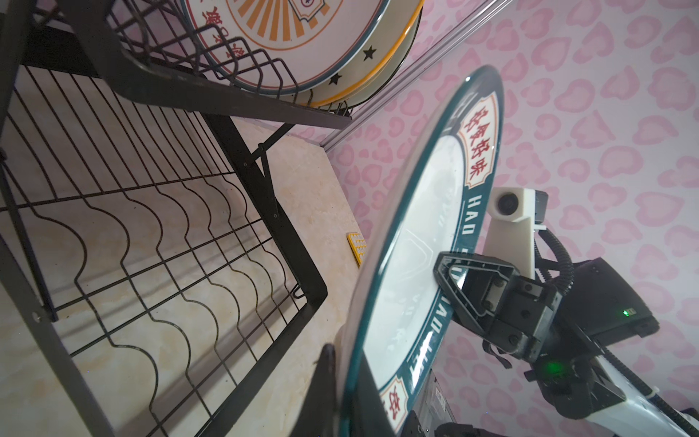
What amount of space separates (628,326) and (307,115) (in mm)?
340

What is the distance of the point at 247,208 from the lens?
0.413 m

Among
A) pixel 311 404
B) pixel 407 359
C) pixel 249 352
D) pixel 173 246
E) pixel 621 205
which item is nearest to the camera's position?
pixel 311 404

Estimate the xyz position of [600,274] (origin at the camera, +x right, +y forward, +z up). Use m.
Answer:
(0.251, 0.234, -0.050)

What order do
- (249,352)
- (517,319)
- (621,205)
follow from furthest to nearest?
1. (621,205)
2. (249,352)
3. (517,319)

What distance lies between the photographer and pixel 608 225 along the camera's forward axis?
575mm

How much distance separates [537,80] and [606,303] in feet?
1.972

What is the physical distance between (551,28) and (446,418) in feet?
3.202

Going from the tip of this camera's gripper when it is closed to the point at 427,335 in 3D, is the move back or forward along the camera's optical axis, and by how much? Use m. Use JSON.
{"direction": "forward", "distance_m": 0.101}

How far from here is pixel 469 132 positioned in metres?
0.147

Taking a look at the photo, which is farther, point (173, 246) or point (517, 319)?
point (173, 246)

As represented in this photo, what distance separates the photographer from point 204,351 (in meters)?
0.288

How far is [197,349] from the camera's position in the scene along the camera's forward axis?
0.284 meters

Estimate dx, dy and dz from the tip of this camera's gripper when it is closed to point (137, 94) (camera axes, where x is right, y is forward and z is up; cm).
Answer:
(-8.4, 0.8, 10.0)

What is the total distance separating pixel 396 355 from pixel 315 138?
759 millimetres

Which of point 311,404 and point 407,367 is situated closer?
point 311,404

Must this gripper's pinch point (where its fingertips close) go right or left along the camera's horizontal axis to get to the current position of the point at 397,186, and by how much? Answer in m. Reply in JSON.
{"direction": "right", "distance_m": 0.018}

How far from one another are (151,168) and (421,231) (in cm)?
34.7

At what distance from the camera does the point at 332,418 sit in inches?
2.47

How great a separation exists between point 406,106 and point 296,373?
72.5cm

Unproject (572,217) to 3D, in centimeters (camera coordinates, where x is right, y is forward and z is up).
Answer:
(57.4, 60.3, 0.2)

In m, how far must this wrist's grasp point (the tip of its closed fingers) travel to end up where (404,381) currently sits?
0.106

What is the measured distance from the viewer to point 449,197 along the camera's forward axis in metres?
0.172

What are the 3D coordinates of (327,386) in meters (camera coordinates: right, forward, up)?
(-0.004, 0.071, -0.045)

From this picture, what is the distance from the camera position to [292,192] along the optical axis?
58.1 centimetres

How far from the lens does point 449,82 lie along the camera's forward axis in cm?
69.8
